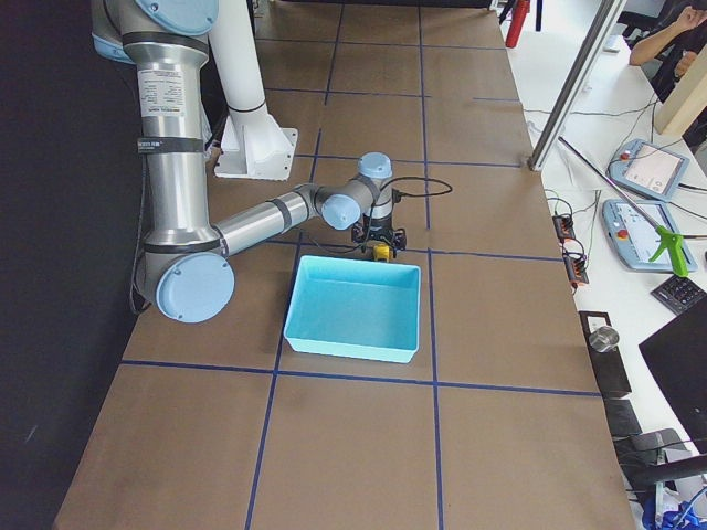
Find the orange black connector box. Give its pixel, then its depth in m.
(563, 224), 1.382 m
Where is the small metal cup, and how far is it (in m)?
(604, 338), 1.091 m
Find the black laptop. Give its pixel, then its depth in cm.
(676, 353), 89.6 cm
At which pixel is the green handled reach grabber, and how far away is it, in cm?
(674, 241), 123.1 cm
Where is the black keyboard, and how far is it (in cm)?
(678, 293), 126.3 cm
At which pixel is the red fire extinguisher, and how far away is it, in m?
(519, 16), 2.004 m
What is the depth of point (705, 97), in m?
1.580
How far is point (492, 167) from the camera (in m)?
1.446
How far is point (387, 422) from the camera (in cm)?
95.5
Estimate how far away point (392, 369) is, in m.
1.028
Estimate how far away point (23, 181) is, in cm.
78.4
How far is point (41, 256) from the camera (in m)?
0.854
